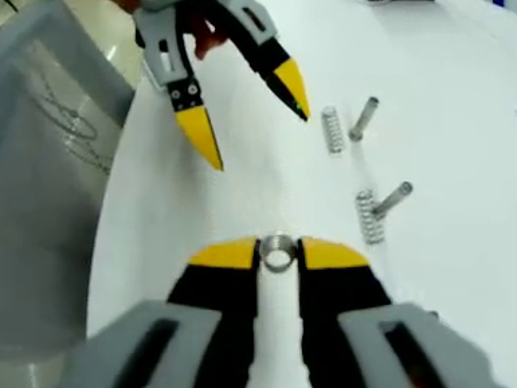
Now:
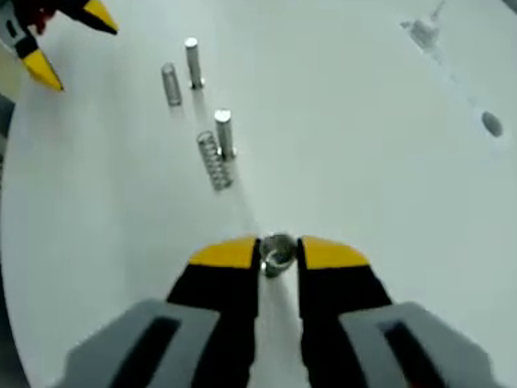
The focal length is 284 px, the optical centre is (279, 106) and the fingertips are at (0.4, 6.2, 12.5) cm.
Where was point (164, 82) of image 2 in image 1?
[323, 125]
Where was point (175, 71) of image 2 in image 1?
[336, 115]
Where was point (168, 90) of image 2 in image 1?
[326, 133]
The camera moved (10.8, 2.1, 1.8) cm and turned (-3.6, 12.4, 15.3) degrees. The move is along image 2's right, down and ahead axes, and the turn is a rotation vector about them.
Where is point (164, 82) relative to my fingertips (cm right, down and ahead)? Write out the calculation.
Same point in image 1: (323, 125)
Lens distortion: too large to triangulate
Depth ≈ 28.3 cm
Right of the camera ≈ -12.3 cm
Down from the camera ≈ -2.5 cm
Offset = (right, down, depth) - fingertips = (-12.3, -2.5, 28.3) - (0.4, 6.2, 12.5) = (-12.7, -8.7, 15.8) cm
Between the fingers? no
